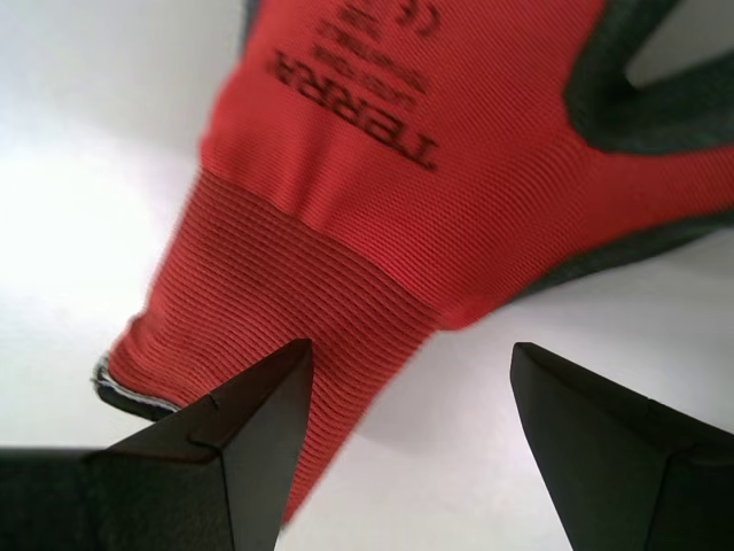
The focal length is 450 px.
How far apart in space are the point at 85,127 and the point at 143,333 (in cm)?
7.3

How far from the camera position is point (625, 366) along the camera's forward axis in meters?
0.125

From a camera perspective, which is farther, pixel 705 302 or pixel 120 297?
pixel 120 297

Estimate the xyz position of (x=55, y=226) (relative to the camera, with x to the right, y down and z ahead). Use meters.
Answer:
(-0.116, -0.019, 0.161)

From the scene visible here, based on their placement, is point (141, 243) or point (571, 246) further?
point (141, 243)

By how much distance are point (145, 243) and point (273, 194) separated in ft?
0.212

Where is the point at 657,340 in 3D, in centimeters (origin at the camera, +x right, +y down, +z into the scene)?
(7.7, 1.7, 12.0)

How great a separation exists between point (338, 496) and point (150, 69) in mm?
156

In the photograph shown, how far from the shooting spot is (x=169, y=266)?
0.122 metres

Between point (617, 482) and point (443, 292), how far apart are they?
2.21 inches

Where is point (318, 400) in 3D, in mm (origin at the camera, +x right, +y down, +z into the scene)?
(-15, 33, 119)

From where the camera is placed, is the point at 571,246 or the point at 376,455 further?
the point at 376,455

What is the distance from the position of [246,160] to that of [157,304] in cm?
4.8

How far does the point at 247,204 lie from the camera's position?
0.381 feet

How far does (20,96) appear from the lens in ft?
0.487

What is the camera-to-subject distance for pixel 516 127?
0.102 meters

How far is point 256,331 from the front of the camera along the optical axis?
119 mm

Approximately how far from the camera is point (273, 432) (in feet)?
0.249

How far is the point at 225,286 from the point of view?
119mm

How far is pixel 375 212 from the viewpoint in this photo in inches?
4.33

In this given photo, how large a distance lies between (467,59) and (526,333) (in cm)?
7.6
